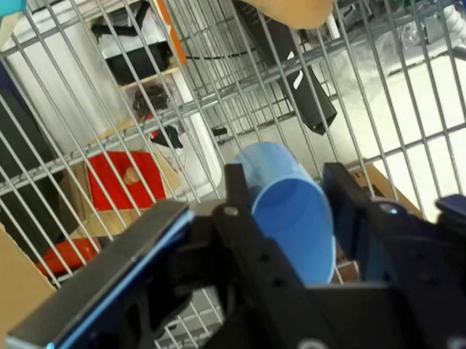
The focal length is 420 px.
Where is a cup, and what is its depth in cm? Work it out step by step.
Position in the image: (291, 210)
Endpoints: (243, 150), (334, 263)
Size in the image = sqrt((334 - 243)**2 + (263 - 150)**2) = 145 px
Actual size ~ 6.2 cm
Depth = focal length * actual size / size in the image = 420 * 6.2 / 145 = 18.0 cm
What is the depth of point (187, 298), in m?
0.122
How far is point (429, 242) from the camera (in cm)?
10.3
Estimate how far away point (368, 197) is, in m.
0.134
